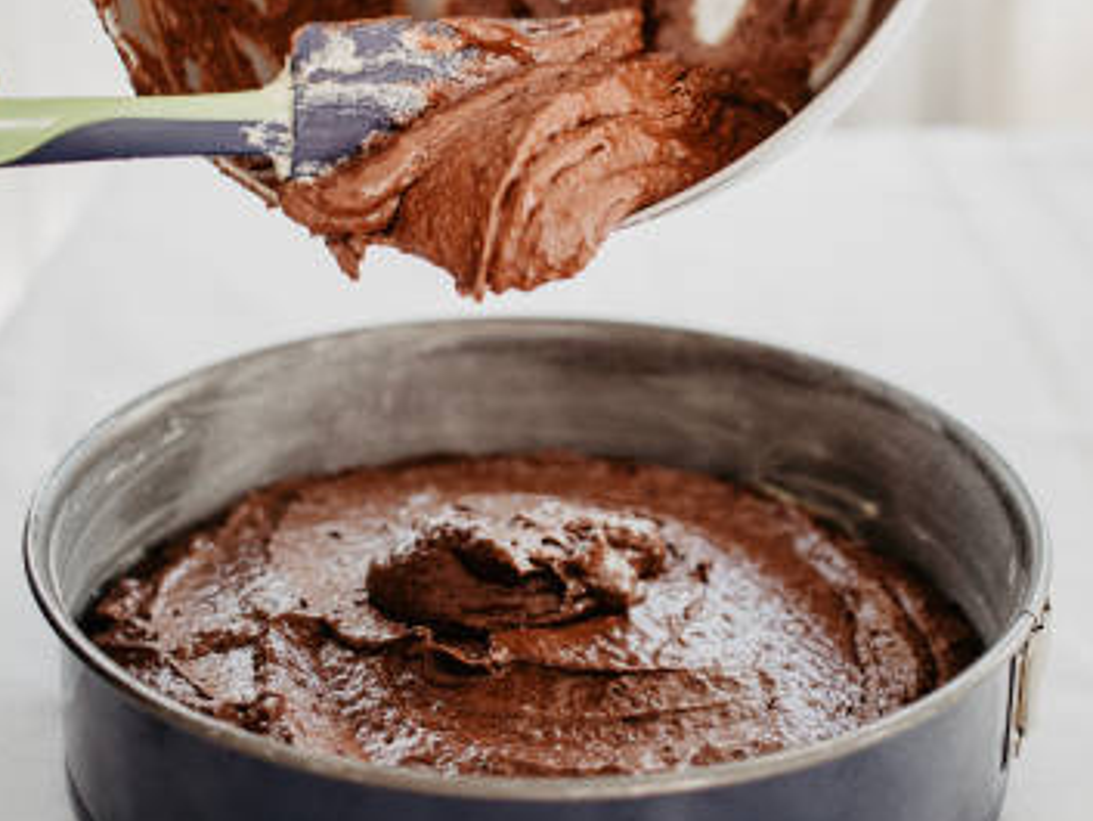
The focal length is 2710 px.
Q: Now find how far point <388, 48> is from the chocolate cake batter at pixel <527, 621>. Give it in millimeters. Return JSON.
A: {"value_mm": 163}
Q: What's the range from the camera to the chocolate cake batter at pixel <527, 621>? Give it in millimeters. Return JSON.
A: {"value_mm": 746}
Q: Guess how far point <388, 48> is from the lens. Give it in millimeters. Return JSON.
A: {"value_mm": 750}
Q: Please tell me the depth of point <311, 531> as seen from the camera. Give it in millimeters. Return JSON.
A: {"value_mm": 827}
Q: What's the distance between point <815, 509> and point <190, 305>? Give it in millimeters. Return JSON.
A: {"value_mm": 289}
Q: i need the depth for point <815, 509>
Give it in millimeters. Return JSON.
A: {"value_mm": 853}
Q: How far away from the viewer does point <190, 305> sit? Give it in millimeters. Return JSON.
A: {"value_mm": 1032}
